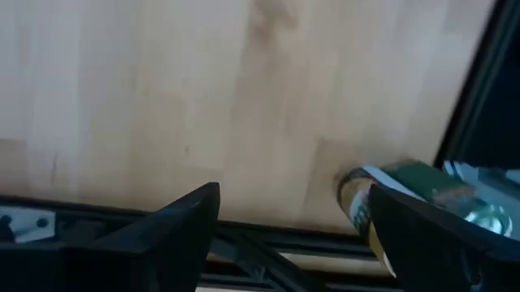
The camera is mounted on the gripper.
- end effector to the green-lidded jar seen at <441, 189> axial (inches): 4.0
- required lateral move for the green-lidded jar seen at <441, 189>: right
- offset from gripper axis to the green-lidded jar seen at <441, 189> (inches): right by 5.6, then down by 2.1
